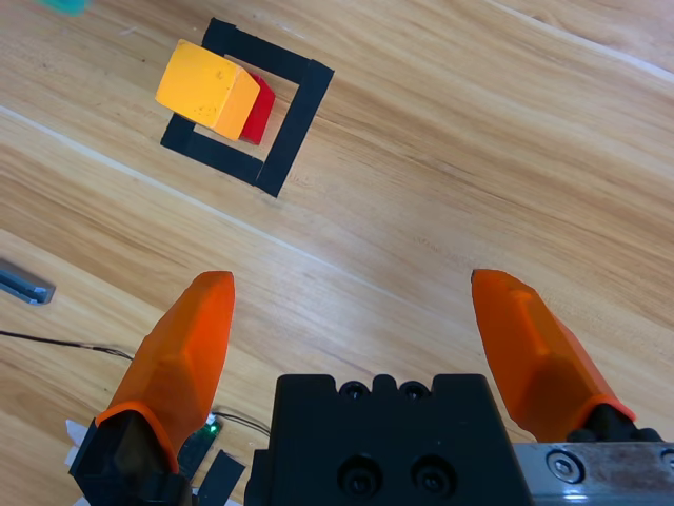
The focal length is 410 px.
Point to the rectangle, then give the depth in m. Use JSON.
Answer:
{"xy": [292, 127], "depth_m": 0.308}

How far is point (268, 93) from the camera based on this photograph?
29.2cm

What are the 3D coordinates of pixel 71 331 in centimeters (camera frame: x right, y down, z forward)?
(-21.9, 5.7, 33.8)

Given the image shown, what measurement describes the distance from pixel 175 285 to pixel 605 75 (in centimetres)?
34.9

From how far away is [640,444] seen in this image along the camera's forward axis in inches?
2.97

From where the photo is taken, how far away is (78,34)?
1.052 feet

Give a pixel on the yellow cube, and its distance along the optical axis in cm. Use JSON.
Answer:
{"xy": [204, 88], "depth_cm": 23.2}

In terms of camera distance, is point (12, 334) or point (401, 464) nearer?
point (401, 464)

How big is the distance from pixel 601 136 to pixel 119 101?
360 millimetres

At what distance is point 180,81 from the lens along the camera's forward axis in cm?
23.3

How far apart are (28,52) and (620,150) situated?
0.454 metres

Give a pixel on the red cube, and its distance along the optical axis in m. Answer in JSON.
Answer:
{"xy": [256, 111], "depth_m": 0.279}

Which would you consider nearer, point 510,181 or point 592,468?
point 592,468

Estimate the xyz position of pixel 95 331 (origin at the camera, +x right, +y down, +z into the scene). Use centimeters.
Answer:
(-19.8, 5.7, 33.5)

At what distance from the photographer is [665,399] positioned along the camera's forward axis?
294mm

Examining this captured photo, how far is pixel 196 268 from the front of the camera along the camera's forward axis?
32.3cm

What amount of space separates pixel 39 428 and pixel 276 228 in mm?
267

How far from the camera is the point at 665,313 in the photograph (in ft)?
0.950

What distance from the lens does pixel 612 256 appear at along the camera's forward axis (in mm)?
291

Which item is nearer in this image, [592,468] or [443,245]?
[592,468]
